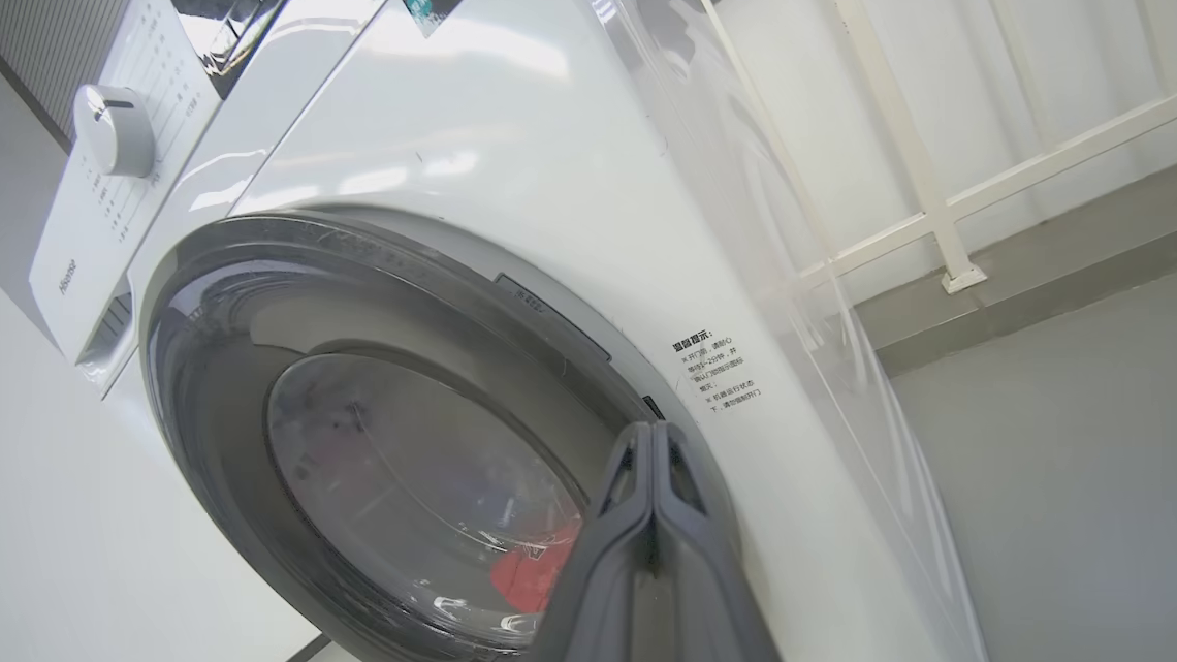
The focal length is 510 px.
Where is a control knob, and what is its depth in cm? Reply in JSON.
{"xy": [115, 129], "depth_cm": 29.9}
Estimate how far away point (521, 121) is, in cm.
23.8
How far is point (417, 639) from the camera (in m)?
0.489
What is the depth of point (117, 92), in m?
0.299
